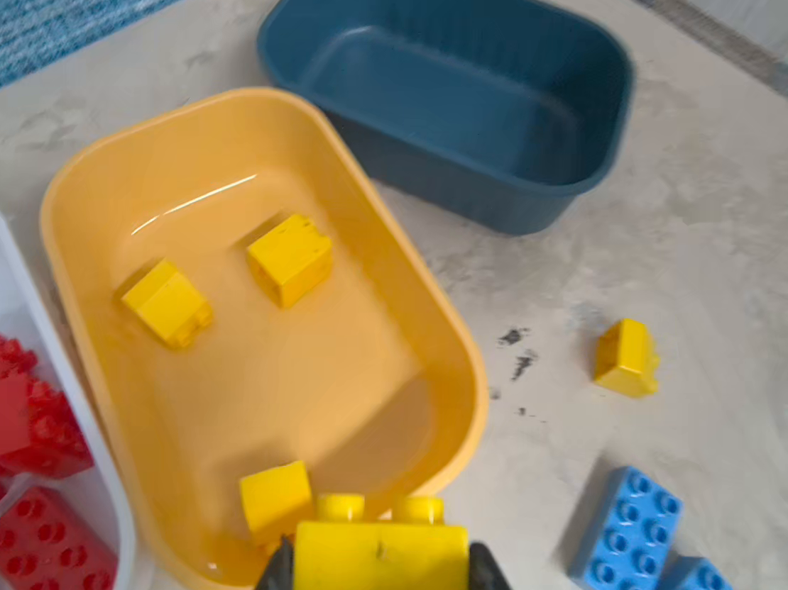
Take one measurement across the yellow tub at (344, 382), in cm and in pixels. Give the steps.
Real size: about 16.3 cm
Edge pixels: (100, 411), (407, 237)
Size in the image = sqrt((407 - 100)^2 + (411 - 237)^2) = 353 px
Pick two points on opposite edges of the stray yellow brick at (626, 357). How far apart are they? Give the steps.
Real size: about 4.3 cm
Edge pixels: (624, 394), (630, 319)
Size in the image = sqrt((630 - 624)^2 + (394 - 319)^2) = 75 px
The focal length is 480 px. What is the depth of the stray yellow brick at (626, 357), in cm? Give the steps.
Distance = focal length * real size / size in the image = 480 * 4.3 / 75 = 27.5 cm
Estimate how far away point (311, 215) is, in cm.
33.3
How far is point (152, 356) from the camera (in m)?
0.278
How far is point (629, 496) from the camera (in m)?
0.254
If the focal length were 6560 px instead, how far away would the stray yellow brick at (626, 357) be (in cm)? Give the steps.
Distance = focal length * real size / size in the image = 6560 * 4.3 / 75 = 376.1 cm
